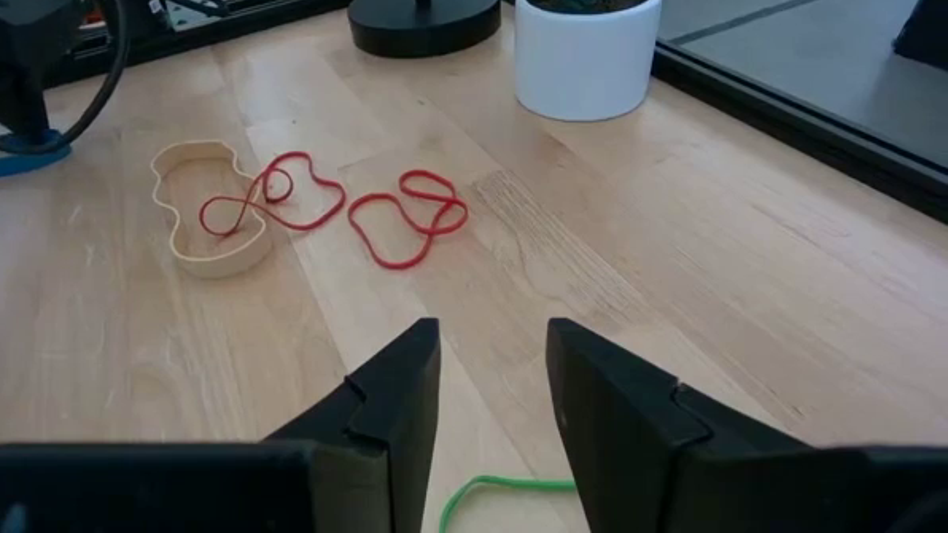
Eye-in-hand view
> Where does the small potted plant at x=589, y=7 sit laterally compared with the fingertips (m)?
0.088 meters right
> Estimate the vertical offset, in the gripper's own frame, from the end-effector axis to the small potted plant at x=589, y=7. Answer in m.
0.088 meters up
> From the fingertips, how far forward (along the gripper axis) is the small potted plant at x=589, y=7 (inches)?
11.2 inches
